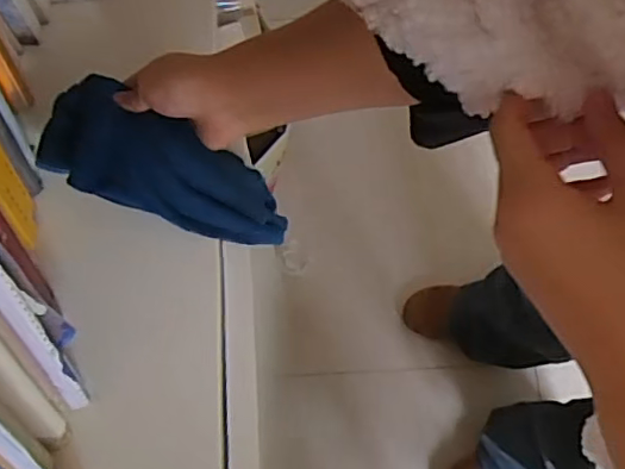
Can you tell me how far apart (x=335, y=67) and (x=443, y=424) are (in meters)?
0.97

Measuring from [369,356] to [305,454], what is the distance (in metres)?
0.21

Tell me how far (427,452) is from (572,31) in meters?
1.05

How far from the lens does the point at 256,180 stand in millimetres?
536

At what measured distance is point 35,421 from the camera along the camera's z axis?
1.460ft

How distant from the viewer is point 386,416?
122.3 cm

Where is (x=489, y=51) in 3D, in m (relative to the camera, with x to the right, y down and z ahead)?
(0.074, -0.076, 0.278)

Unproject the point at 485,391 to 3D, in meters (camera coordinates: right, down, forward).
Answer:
(0.316, 0.287, 1.224)

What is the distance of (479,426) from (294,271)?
439mm

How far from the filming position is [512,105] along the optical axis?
282mm

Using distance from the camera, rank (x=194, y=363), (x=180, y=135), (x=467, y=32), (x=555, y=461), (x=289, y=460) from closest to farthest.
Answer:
(x=467, y=32)
(x=180, y=135)
(x=194, y=363)
(x=555, y=461)
(x=289, y=460)

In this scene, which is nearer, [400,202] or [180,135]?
[180,135]

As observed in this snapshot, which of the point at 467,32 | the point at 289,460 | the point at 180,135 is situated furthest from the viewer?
the point at 289,460

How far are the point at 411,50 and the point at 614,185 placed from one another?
107 millimetres

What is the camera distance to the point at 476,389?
1225 mm

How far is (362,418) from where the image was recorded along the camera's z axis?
1.23 meters

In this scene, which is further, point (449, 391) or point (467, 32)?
point (449, 391)

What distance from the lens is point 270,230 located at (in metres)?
0.55

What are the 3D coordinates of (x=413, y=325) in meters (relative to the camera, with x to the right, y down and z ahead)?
(0.193, 0.173, 1.272)

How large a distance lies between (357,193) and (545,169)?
105.0 cm

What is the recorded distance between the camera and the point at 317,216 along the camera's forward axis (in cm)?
130.8

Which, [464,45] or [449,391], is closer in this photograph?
[464,45]

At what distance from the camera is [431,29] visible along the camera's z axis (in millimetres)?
290
